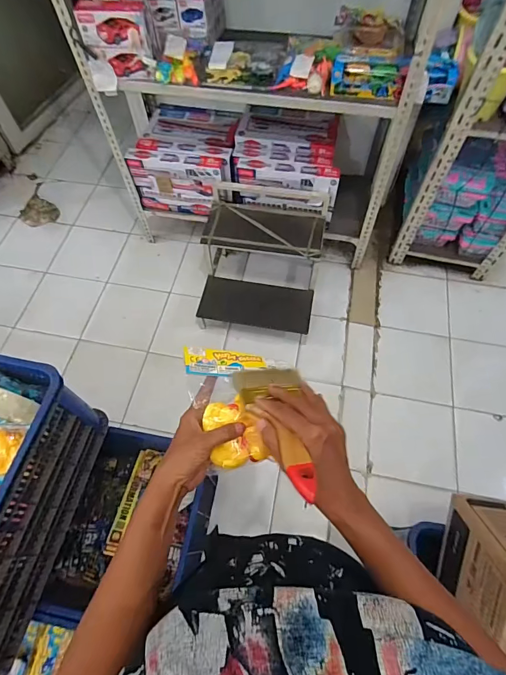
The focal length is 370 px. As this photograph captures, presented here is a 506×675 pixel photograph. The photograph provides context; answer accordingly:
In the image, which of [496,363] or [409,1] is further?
[496,363]

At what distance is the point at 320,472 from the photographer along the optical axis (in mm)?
348

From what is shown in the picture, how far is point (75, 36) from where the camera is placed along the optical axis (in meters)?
1.053

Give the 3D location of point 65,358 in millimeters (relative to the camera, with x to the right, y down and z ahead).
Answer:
(-748, 85, 1492)

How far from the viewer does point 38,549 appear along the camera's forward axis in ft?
2.703

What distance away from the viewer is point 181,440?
16.36 inches

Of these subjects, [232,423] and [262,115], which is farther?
[262,115]

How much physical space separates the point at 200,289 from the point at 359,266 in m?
0.729

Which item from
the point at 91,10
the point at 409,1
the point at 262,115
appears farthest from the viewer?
the point at 262,115

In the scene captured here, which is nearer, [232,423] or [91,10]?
[232,423]

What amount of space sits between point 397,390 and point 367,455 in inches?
11.30

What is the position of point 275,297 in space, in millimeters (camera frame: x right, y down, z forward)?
(89, -161, 1493)

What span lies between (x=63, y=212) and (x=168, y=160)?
0.784m

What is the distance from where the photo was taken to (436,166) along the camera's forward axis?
128.5 centimetres

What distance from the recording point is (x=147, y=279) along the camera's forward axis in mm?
1724

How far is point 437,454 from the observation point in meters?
1.326

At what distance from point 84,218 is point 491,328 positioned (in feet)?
6.398

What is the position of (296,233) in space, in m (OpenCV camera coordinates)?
(0.178, -0.430, 1.540)

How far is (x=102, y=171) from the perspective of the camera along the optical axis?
6.638 ft

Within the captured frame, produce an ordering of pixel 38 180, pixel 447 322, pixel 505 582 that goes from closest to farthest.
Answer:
pixel 505 582 → pixel 447 322 → pixel 38 180

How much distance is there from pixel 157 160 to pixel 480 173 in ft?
3.818

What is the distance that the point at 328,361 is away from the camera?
1480 millimetres

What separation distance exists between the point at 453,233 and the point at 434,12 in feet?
2.685
